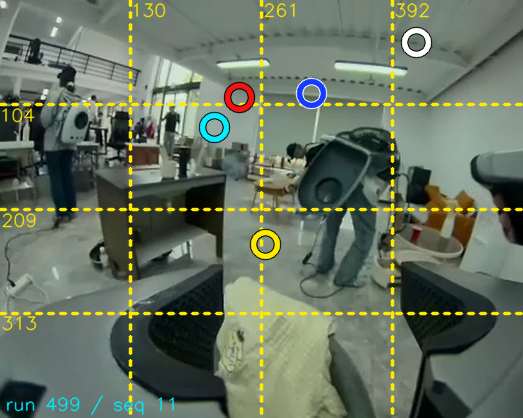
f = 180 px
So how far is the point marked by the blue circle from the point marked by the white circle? 2.70 m
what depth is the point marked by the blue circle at 3.73 m
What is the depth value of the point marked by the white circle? 1.23 m
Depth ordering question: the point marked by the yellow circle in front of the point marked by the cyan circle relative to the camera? yes
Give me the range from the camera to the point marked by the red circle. 4.45 m
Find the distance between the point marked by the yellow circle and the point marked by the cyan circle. 4.31 m
